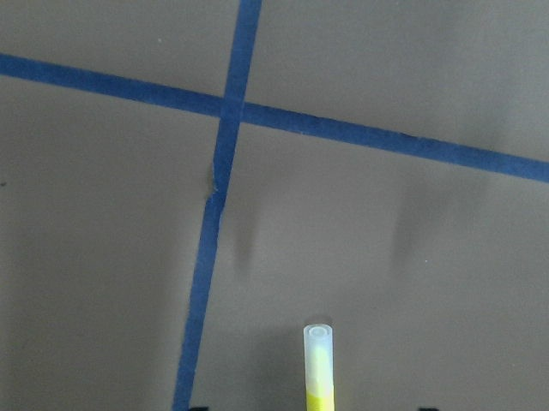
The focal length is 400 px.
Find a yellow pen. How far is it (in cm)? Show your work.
Pixel: (317, 334)
Edges: (305, 367), (332, 367)
Size in pixels = 332 - 305 = 27 px
Real size ≈ 1.5 cm
Distance = focal length · real size / size in pixels = 400 · 1.5 / 27 = 22.2 cm
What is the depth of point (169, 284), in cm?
21.7
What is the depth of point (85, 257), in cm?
21.4
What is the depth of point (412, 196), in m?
0.21
